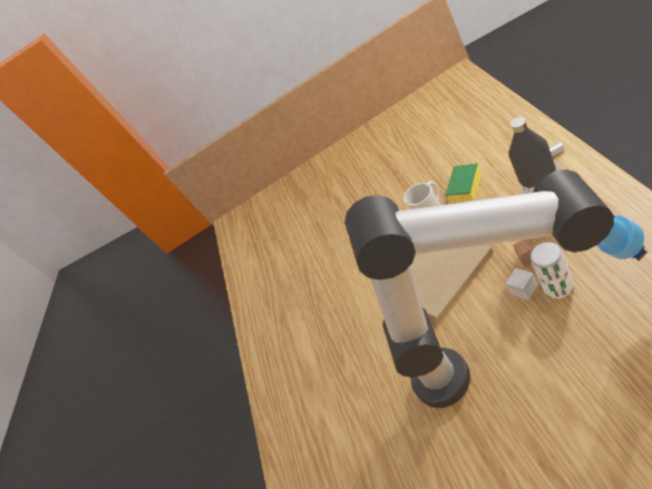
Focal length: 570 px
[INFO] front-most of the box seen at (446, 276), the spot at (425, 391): spot at (425, 391)
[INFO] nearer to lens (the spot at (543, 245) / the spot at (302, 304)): spot at (543, 245)
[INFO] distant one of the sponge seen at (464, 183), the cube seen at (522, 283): sponge
